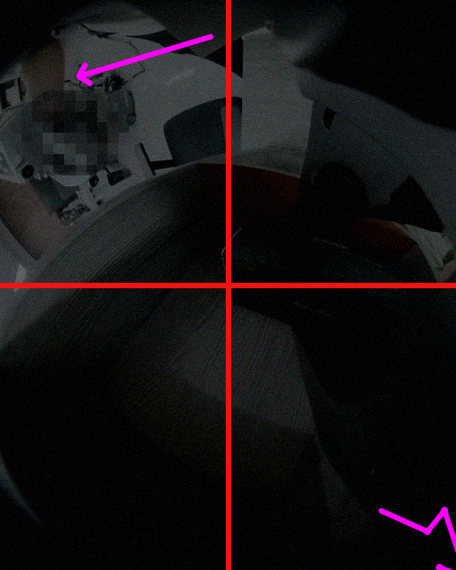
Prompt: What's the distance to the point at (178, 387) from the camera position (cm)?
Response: 11.3 cm

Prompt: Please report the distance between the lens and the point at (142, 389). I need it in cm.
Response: 10.9 cm

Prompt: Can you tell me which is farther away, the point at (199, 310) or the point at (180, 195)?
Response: the point at (199, 310)

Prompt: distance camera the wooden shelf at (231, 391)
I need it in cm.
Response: 11.2 cm

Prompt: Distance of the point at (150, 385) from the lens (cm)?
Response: 11.2 cm

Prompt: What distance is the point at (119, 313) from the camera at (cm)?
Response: 11.6 cm

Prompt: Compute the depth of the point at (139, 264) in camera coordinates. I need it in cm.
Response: 12.0 cm

